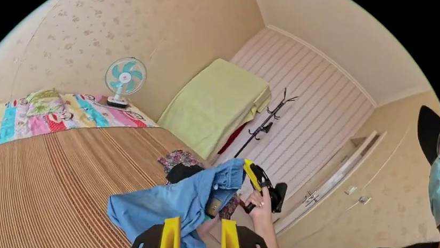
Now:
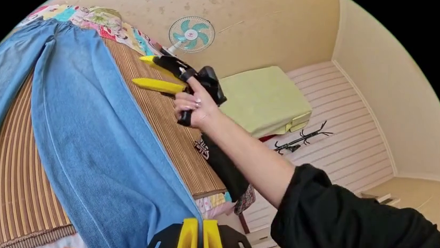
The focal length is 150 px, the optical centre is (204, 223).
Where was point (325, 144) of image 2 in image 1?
[295, 110]
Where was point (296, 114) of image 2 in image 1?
[255, 95]
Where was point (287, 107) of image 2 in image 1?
[243, 93]
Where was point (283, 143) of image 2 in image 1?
[256, 128]
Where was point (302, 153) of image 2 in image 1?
[278, 129]
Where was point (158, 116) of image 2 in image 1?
[119, 189]
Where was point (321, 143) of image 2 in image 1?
[291, 110]
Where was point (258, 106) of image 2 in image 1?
[217, 105]
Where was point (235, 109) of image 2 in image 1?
[199, 117]
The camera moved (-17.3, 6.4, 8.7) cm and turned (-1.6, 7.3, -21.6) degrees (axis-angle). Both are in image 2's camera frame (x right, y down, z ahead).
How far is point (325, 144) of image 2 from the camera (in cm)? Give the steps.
Match in image 1: (295, 110)
Lens distortion: too large to triangulate
Depth ≈ 159.6 cm
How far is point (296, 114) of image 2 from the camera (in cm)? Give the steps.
Match in image 1: (255, 95)
Lens distortion: too large to triangulate
Depth ≈ 142.9 cm
